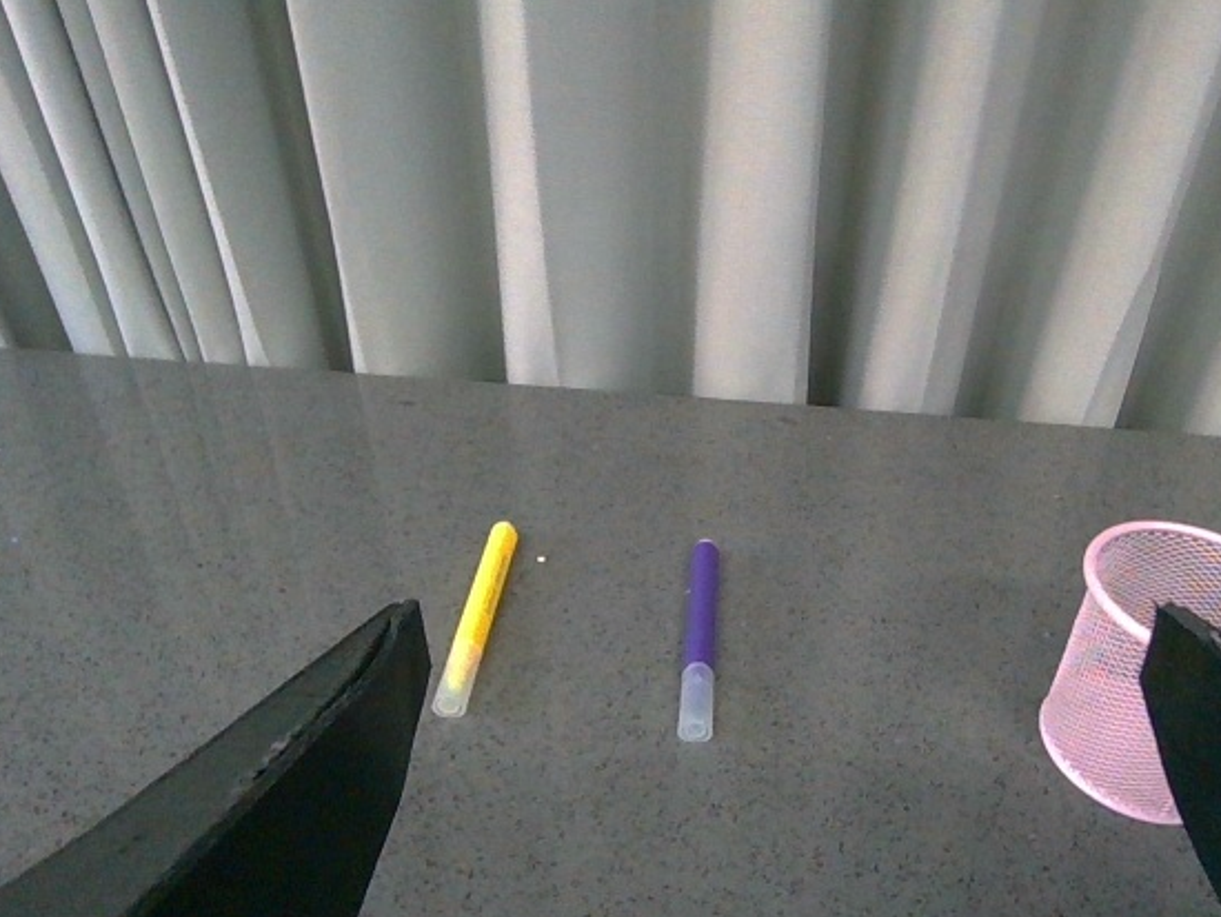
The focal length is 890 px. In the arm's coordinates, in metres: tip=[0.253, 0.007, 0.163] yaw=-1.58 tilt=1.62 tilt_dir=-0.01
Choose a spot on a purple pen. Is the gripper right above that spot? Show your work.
Purple pen: at (695, 636)
Where the gripper would land: below the picture
Gap right in the picture ≈ -0.002 m
Gap up in the picture ≈ 0.273 m
Picture right, in the arm's axes = (cos(yaw), sin(yaw)) = (cos(-1.58), sin(-1.58)) = (-0.009, -1.000)
Picture up, in the arm's axes = (-sin(yaw), cos(yaw)) = (1.000, -0.009)
Move = gap right × picture right + gap up × picture up = -0.002 × (-0.009, -1.000) + 0.273 × (1.000, -0.009) = (0.273, 0.000) m
Goal = tip + move = (0.253, 0.007) + (0.273, 0.000) = (0.526, 0.007) m
Distance to move = √(0.273² + 0.000²) = 0.273 m
Lined up (within 0.02 m)? 0.273 ≥ 0.02, so no
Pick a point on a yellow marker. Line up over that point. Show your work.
Yellow marker: at (476, 618)
Where the gripper would land: below the picture
Gap right in the picture ≈ -0.113 m
Gap up in the picture ≈ 0.277 m
Picture right, in the arm's axes = (cos(yaw), sin(yaw)) = (cos(-1.58), sin(-1.58)) = (-0.009, -1.000)
Picture up, in the arm's axes = (-sin(yaw), cos(yaw)) = (1.000, -0.009)
Move = gap right × picture right + gap up × picture up = -0.113 × (-0.009, -1.000) + 0.277 × (1.000, -0.009) = (0.278, 0.111) m
Goal = tip + move = (0.253, 0.007) + (0.278, 0.111) = (0.531, 0.118) m
Distance to move = √(0.278² + 0.111²) = 0.299 m
Lined up before moving (within 0.02 m)? 0.299 ≥ 0.02, so no
